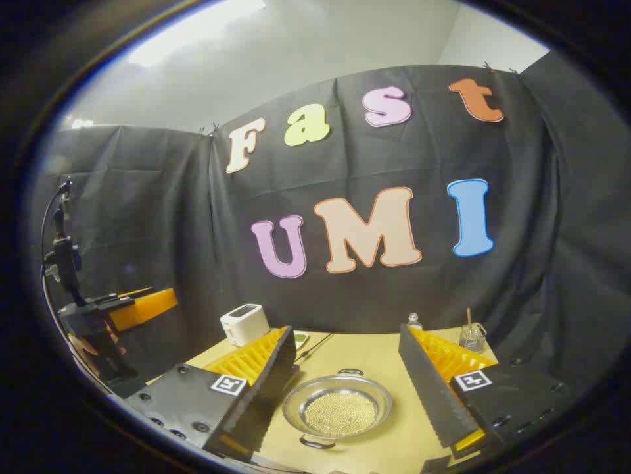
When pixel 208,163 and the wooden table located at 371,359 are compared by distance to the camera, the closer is the wooden table located at 371,359.
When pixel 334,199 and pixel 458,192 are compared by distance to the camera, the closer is pixel 458,192.
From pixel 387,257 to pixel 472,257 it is 0.335 m.
